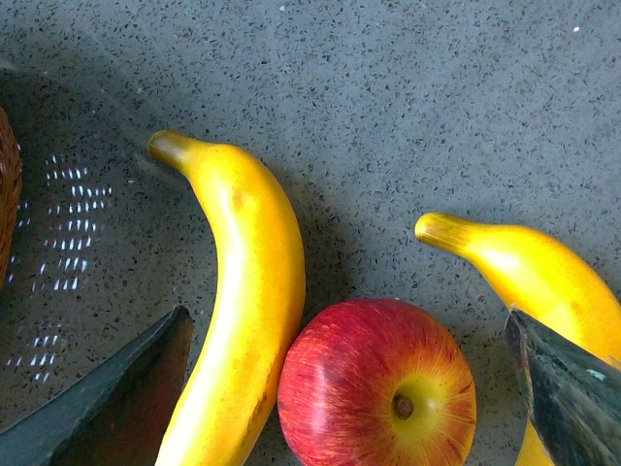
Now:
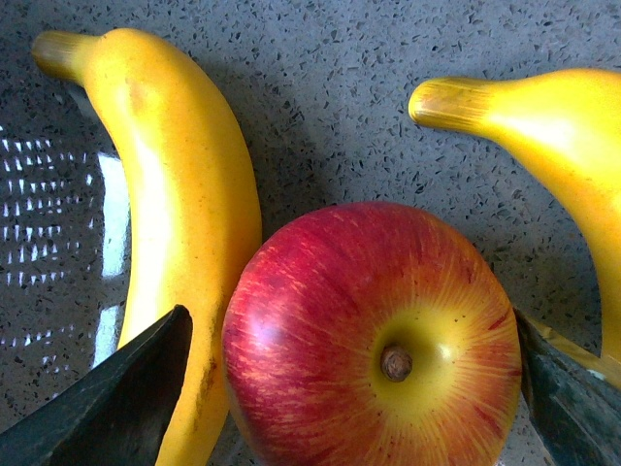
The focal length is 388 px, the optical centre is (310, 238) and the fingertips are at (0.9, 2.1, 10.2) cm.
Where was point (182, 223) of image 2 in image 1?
[260, 294]
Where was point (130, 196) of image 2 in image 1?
[217, 265]
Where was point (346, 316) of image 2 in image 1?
[381, 375]
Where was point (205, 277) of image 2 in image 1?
[270, 333]
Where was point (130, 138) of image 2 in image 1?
[227, 227]
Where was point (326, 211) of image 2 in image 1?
[366, 303]
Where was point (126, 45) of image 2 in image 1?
[233, 161]
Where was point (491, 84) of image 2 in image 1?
[472, 225]
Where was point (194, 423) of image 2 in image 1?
[243, 439]
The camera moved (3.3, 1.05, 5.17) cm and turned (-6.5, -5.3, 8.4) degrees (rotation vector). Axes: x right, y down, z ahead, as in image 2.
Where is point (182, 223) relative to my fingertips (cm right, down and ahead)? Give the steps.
Match in image 1: (260, 294)
Lens distortion: small
Without the rotation = (260, 294) rotated by (6.5, 5.3, -8.4) degrees = (302, 253)
Disparity in x = 302 - 182 = 120 px
Pixels from centre = 302 - 310 = -8 px
Depth = (focal length * move right - pixels from centre * move ahead) / disparity = (388 * 3.3 - (-8) * 5.17) / 120 = (1280.4 - (-41.36)) / 120 = 1321.76 / 120 = 11.0 cm
Right of the camera = (x - centre x) * depth / focal length = (182 - 310) * 11.0 / 388 = -3.6 cm
Down from the camera = (y - centre y) * depth / focal length = (223 - 238) * 11.0 / 388 = -0.4 cm
From the fingertips = (right, down, depth) - fingertips = (-3.6, -0.4, 11.0) - (0.9, 2.1, 10.2) = (-4.5, -2.5, 0.8) cm
Between the fingers? no
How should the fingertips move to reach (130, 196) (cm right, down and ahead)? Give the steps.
Match in image 1: (217, 265)
Lens distortion: small
Without the rotation = (217, 265) rotated by (6.5, 5.3, -8.4) degrees = (256, 231)
Disparity in x = 256 - 130 = 126 px
Pixels from centre = 256 - 310 = -54 px
Depth = (focal length * move right - pixels from centre * move ahead) / disparity = (388 * 3.3 - (-54) * 5.17) / 126 = (1280.4 - (-279.18)) / 126 = 1559.58 / 126 = 12.4 cm
Right of the camera = (x - centre x) * depth / focal length = (130 - 310) * 12.4 / 388 = -5.8 cm
Down from the camera = (y - centre y) * depth / focal length = (196 - 238) * 12.4 / 388 = -1.3 cm
From the fingertips = (right, down, depth) - fingertips = (-5.8, -1.3, 12.4) - (0.9, 2.1, 10.2) = (-6.7, -3.4, 2.2) cm
Between the fingers? no
